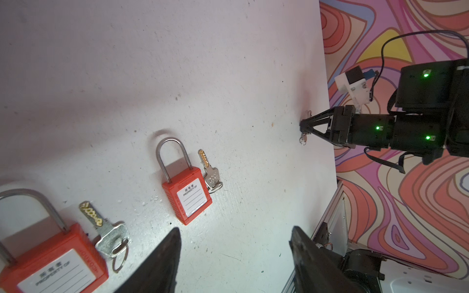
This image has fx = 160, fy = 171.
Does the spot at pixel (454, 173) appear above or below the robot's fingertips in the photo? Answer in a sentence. In the photo, the spot at pixel (454, 173) is above the robot's fingertips.
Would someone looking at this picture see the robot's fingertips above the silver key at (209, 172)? No.
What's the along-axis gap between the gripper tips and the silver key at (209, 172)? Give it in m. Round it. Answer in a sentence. The gripper's remaining advance to be level with the silver key at (209, 172) is 0.12 m.
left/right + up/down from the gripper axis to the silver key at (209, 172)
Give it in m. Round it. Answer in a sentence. In the gripper frame, pointing the fingers straight at the silver key at (209, 172) calls for a shift of 0.03 m to the left and 0.04 m down.
